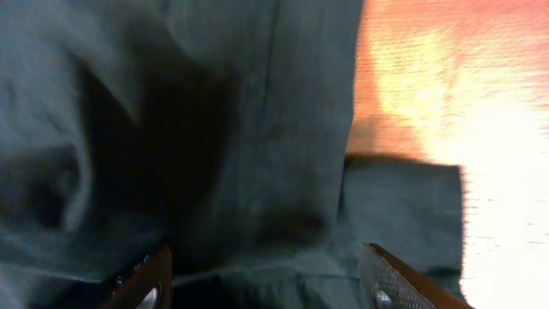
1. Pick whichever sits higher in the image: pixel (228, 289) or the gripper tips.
the gripper tips
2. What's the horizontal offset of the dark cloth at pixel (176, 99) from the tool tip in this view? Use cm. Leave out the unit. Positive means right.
-5.6
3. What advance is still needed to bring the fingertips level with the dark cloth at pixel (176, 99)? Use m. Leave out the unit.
0.088
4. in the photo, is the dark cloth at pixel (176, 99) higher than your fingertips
yes
